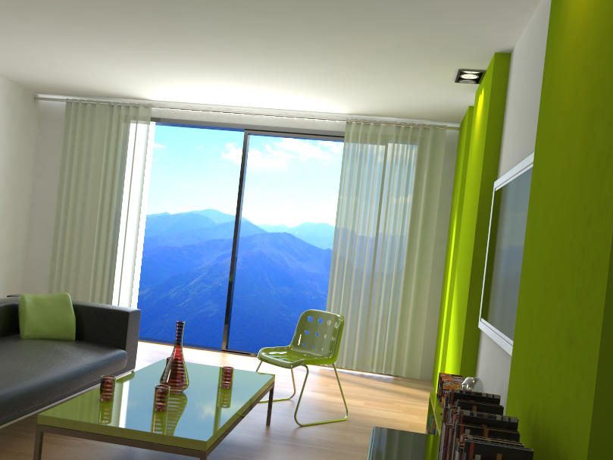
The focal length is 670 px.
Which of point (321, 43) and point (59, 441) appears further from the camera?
point (321, 43)

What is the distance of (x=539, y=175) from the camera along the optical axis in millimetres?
2553

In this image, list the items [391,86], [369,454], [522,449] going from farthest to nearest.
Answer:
[391,86] → [369,454] → [522,449]

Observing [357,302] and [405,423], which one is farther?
[357,302]

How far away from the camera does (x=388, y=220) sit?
694 centimetres

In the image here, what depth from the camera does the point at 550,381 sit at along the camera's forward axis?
2.02 meters

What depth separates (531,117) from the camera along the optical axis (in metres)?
3.45

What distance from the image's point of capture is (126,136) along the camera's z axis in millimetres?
7326

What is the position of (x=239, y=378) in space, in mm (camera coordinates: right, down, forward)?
(-431, 960, 4299)

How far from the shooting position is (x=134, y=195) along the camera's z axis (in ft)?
23.9

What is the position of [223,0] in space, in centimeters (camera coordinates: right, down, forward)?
(-49, -135, 400)

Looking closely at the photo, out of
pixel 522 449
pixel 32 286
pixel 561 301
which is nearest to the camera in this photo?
pixel 522 449

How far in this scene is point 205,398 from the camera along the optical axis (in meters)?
3.65

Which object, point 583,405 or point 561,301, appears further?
point 561,301

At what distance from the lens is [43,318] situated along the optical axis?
15.6ft

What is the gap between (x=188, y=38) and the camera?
4836mm

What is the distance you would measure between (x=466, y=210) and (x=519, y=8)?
186cm

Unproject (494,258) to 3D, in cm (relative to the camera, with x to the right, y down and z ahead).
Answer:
(109, 17, 396)

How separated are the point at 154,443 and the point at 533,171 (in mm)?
1971

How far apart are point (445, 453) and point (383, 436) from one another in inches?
16.5

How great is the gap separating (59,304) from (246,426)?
1.67 m

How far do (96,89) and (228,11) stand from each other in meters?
3.23

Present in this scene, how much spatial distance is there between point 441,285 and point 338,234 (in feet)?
3.86
